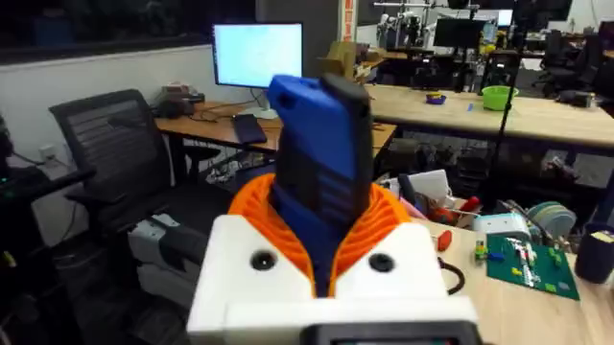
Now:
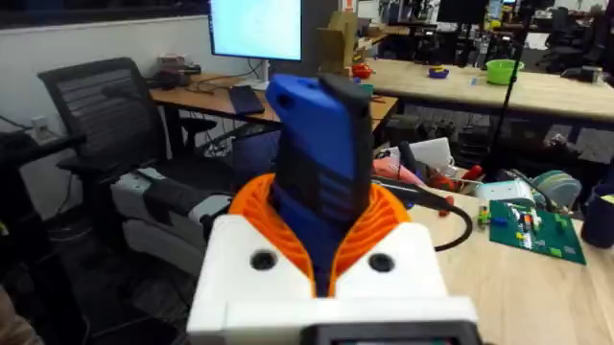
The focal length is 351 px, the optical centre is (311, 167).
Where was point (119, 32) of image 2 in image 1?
[126, 63]
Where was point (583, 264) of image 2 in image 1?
[577, 300]
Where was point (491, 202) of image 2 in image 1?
[488, 236]
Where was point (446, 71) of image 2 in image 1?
[443, 97]
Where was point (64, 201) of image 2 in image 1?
[69, 228]
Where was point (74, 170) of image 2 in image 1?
[81, 200]
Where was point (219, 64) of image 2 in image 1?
[222, 94]
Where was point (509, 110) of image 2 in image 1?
[506, 136]
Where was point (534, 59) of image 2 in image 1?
[531, 80]
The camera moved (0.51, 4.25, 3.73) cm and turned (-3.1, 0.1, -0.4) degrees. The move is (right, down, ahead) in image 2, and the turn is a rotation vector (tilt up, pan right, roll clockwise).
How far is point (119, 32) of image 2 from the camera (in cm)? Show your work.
Match in image 1: (126, 63)
Lens distortion: small
With the camera's turn undone = (126, 63) rotated by (3.1, -0.1, 0.4) degrees = (123, 41)
Parallax in y = 41 - 32 = 9 px, too small to triangulate
Estimated depth ≈ 214.2 cm
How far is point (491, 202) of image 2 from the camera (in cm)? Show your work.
Match in image 1: (488, 236)
Lens distortion: small
With the camera's turn undone = (488, 236) rotated by (3.1, -0.1, 0.4) degrees = (485, 218)
Parallax in y = 218 - 202 = 16 px
Pixels from centre = 218 - 167 = 51 px
Depth = (focal length × move down - pixels from centre × move ahead) / parallax = (351 × 4.25 - 51 × 3.73) / 16 = (1491.75 - 190.23) / 16 = 1301.52 / 16 = 81.3 cm
